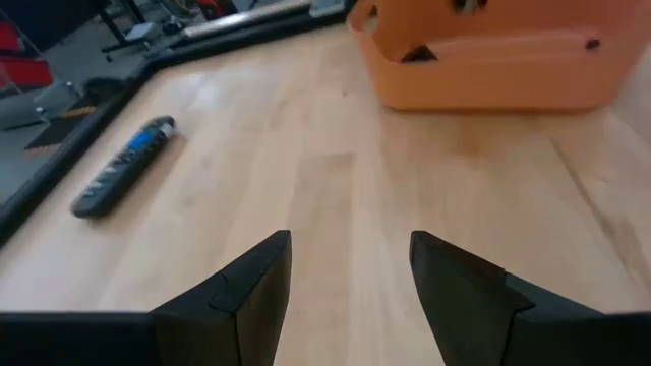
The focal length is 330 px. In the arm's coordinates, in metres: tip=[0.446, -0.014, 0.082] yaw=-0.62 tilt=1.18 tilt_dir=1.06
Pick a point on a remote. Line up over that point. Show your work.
Remote: at (100, 197)
Where the gripper would land: (394, 342)
Offset right in the image ≈ -0.242 m
Offset up in the image ≈ 0.142 m
Image right, in the arm's axes = (cos(yaw), sin(yaw)) = (cos(-0.62), sin(-0.62)) = (0.814, -0.581)
Image up, in the arm's axes = (-sin(yaw), cos(yaw)) = (0.581, 0.814)
Move = offset right × image right + offset up × image up = -0.242 × (0.814, -0.581) + 0.142 × (0.581, 0.814) = (-0.114, 0.256) m
New position = tip + move = (0.446, -0.014) + (-0.114, 0.256) = (0.332, 0.242) m
Length of the move = √((-0.114)² + 0.256²) = 0.280 m
Lined up before the move (within 0.02 m)? 0.280 ≥ 0.02, so no
